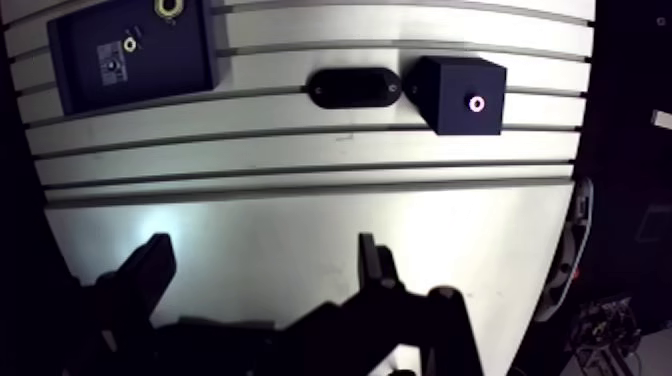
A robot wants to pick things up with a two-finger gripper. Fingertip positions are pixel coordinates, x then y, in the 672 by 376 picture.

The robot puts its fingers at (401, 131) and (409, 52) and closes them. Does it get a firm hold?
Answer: No

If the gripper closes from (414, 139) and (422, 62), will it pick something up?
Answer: No

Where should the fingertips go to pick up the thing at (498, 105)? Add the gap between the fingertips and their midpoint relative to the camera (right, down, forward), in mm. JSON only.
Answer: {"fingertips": [[429, 132], [436, 55]], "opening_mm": 86, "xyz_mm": [107, -110, 388]}

